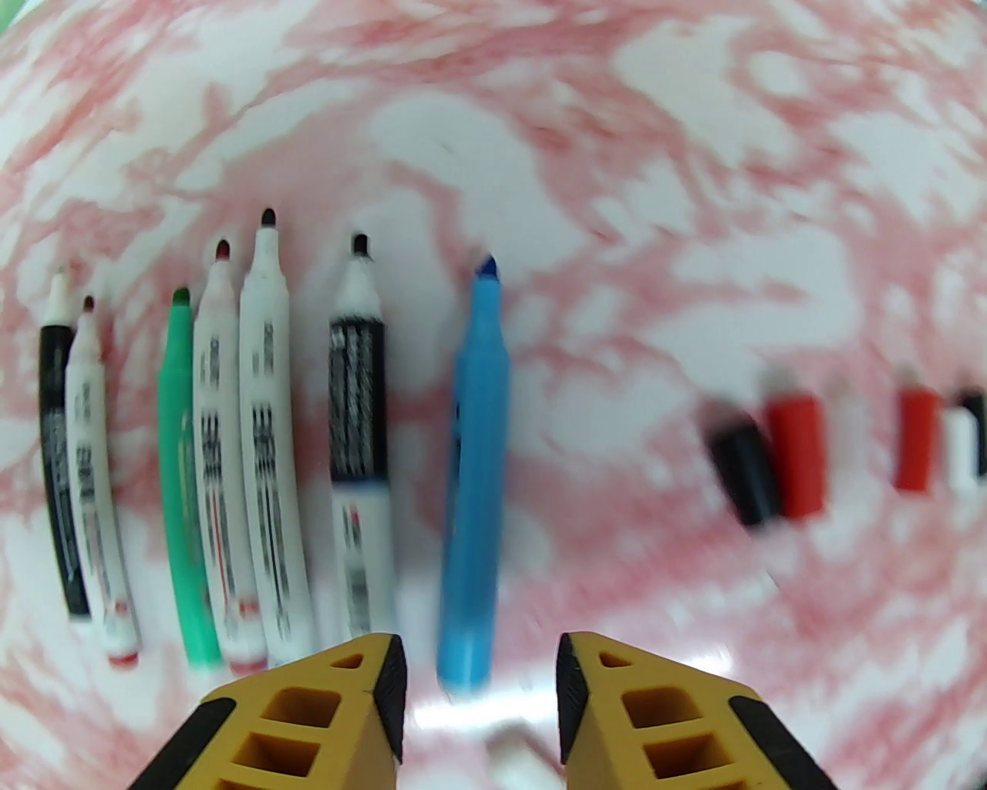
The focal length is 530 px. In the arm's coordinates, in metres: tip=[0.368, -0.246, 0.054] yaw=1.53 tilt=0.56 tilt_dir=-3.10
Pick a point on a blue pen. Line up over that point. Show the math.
Blue pen: pixel (474, 506)
Going straight down, the gripper lands at: (459, 588)
Gap right in the picture: about 0.004 m
Gap up in the picture: about 0.021 m
Picture right, in the arm's axes = (cos(yaw), sin(yaw)) = (cos(1.53), sin(1.53)) = (0.041, 0.999)
Picture up, in the arm's axes = (-sin(yaw), cos(yaw)) = (-0.999, 0.041)
Move = gap right * picture right + gap up * picture up = 0.004 * (0.041, 0.999) + 0.021 * (-0.999, 0.041) = (-0.021, 0.005) m
New position = tip + move = (0.368, -0.246) + (-0.021, 0.005) = (0.347, -0.241) m
Length of the move = sqrt((-0.021)^2 + 0.005^2) = 0.022 m
Lined up before the move (within 0.02 m)? 0.022 >= 0.02, so no
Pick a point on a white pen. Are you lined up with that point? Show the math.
White pen: pixel (97, 533)
Going straight down, the gripper lands at: (459, 588)
Gap right in the picture: about -0.119 m
Gap up in the picture: about 0.005 m
Picture right, in the arm's axes = (cos(yaw), sin(yaw)) = (cos(1.53), sin(1.53)) = (0.041, 0.999)
Picture up, in the arm's axes = (-sin(yaw), cos(yaw)) = (-0.999, 0.041)
Move = gap right * picture right + gap up * picture up = -0.119 * (0.041, 0.999) + 0.005 * (-0.999, 0.041) = (-0.010, -0.119) m
New position = tip + move = (0.368, -0.246) + (-0.010, -0.119) = (0.358, -0.365) m
Length of the move = sqrt((-0.010)^2 + (-0.119)^2) = 0.119 m
Lined up (within 0.02 m)? 0.119 >= 0.02, so no
